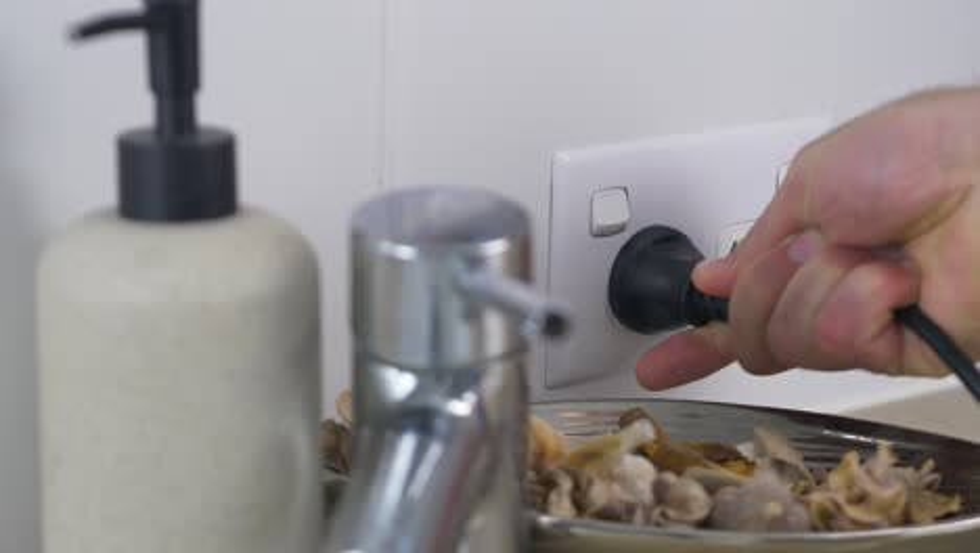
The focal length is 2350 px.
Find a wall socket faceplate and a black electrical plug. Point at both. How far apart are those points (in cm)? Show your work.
Wall socket faceplate: pixel (641, 200), depth: about 72.2 cm
Black electrical plug: pixel (660, 283), depth: about 71.2 cm
Difference across the image: about 2.6 cm
Depth difference = 72.2 - 71.2 = 1.0 cm
Total distance = sqrt(difference across the image^2 + depth difference^2) = sqrt(2.6^2 + 1.0^2) = 2.8 cm
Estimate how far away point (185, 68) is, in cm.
52.3
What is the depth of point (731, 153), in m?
0.745
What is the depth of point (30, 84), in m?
0.590
